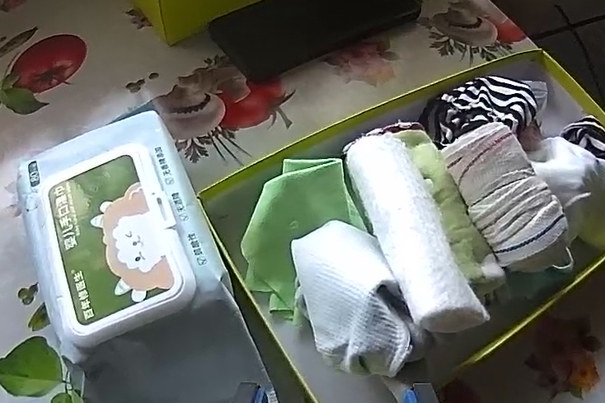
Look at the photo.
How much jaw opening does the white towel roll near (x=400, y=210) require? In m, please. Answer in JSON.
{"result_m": 0.030}
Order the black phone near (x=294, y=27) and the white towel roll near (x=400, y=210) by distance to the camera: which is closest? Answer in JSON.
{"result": "white towel roll"}
